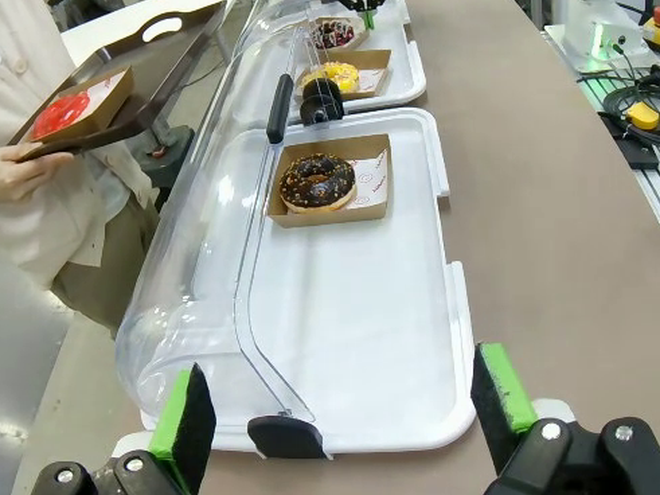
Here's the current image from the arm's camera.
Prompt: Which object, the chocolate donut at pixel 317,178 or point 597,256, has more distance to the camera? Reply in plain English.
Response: Between the chocolate donut at pixel 317,178 and point 597,256, the more distant from the lens is the chocolate donut at pixel 317,178.

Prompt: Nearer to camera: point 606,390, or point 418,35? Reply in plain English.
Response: Between point 606,390 and point 418,35, the one that comes first in depth is point 606,390.

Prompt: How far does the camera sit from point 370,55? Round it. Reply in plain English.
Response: The distance between the lens and point 370,55 is 30 inches.

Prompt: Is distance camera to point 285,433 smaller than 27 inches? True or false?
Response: true

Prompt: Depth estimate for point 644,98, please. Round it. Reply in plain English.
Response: Point 644,98 is at a depth of 32 inches.

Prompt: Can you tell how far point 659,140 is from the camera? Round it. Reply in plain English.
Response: Point 659,140 is at a depth of 28 inches.

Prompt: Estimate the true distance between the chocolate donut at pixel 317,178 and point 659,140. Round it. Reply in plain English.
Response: The straight-line distance between the chocolate donut at pixel 317,178 and point 659,140 is 24 inches.

